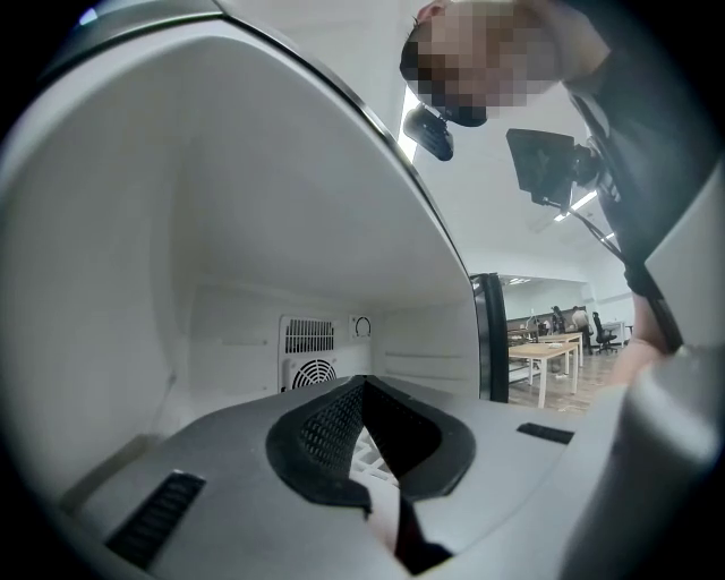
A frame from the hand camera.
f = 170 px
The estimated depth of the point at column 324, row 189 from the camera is 7.3 cm.
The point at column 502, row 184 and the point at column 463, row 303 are 346.2 cm apart.
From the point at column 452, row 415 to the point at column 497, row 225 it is 429.9 cm.
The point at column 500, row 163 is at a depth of 184.4 cm.
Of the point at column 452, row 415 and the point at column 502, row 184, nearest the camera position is the point at column 452, row 415.
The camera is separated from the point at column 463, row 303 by 28.3 cm.
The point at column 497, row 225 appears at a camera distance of 293.3 cm.
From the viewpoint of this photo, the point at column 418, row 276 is 18.9 cm away.
